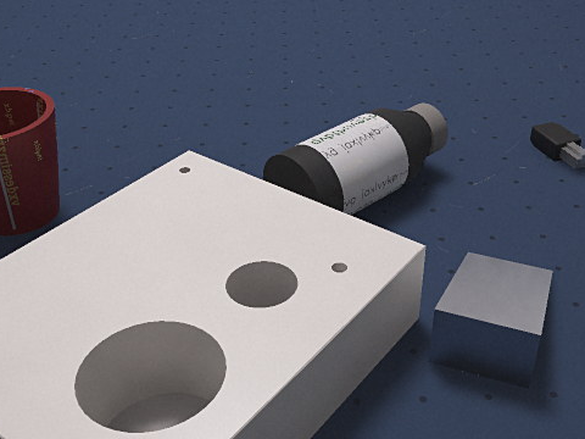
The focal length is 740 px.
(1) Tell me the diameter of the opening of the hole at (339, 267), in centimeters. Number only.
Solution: 0.7
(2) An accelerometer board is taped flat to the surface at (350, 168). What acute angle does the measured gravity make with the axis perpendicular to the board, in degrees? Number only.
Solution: 51
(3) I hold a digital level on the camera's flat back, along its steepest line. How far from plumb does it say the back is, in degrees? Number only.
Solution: 35
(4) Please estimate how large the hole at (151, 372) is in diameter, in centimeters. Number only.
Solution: 5.2
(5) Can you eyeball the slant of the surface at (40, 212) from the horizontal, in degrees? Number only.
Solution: 80
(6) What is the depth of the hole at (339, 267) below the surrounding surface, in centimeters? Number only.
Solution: 0.5
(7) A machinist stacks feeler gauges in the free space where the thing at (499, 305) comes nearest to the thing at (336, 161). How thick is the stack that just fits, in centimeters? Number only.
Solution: 5.4
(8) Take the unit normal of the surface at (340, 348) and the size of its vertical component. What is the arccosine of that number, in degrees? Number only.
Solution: 90
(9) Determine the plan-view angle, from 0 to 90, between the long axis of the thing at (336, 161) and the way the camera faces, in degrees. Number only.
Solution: 49
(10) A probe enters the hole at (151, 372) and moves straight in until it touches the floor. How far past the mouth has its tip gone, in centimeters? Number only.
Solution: 3.9
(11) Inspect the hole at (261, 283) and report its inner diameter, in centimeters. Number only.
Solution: 2.9
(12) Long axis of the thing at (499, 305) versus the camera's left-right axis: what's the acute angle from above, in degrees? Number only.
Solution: 67
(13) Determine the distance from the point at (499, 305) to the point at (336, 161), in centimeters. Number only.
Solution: 11.0
